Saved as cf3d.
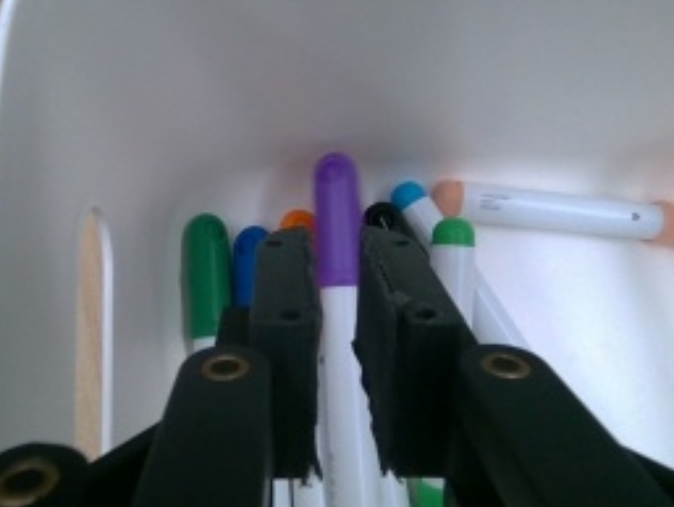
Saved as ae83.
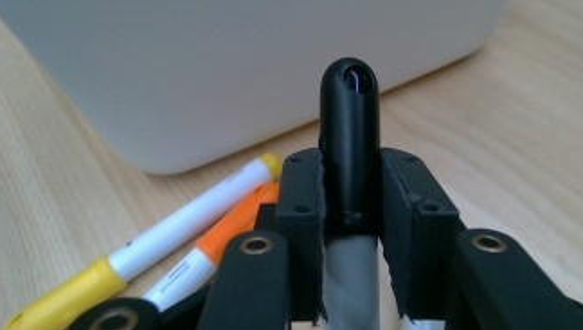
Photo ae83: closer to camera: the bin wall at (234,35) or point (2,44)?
The bin wall at (234,35)
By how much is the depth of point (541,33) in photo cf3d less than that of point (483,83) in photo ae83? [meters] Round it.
0.08 m
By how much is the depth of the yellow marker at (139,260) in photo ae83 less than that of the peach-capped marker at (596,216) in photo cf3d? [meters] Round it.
0.06 m
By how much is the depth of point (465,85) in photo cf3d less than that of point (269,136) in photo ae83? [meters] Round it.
0.03 m
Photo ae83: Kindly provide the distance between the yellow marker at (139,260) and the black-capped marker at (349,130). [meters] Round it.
0.12 m
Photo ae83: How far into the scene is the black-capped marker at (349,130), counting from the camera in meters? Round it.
0.10 m
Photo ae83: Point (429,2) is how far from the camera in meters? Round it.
0.18 m
